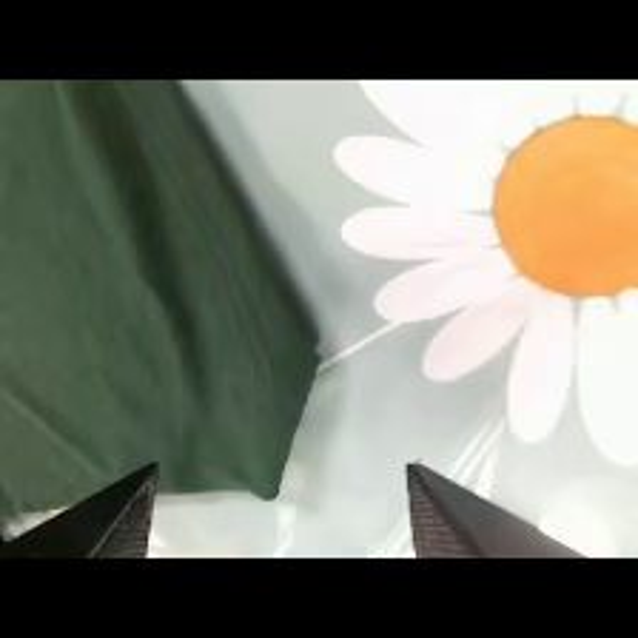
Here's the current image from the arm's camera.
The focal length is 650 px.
The real-world distance between the spot at <488, 471> and the spot at <263, 317> is approximately 8.5 cm.
The range from the camera to the spot at <158, 246> is 22.1 cm.
Going straight from the spot at <300, 414> to the spot at <385, 360> covers 4.1 cm.
The Euclidean distance from the spot at <158, 246> to the spot at <314, 186> measures 6.4 cm.
